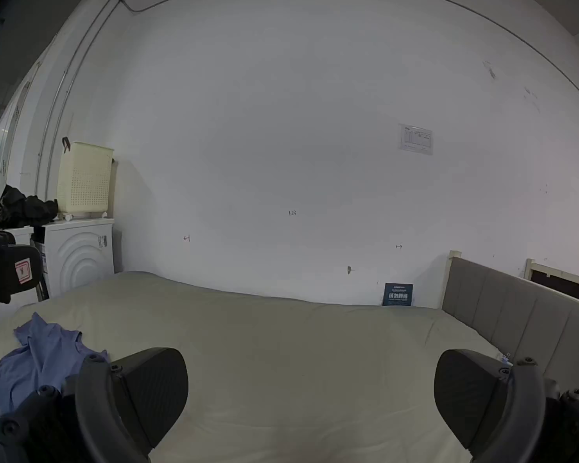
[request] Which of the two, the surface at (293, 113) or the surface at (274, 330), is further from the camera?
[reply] the surface at (293, 113)
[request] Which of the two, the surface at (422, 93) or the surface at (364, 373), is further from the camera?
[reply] the surface at (422, 93)
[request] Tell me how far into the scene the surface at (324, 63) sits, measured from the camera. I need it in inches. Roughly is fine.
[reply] 44 inches
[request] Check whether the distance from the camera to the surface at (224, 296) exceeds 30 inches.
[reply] yes
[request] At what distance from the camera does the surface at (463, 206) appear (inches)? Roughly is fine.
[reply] 42 inches
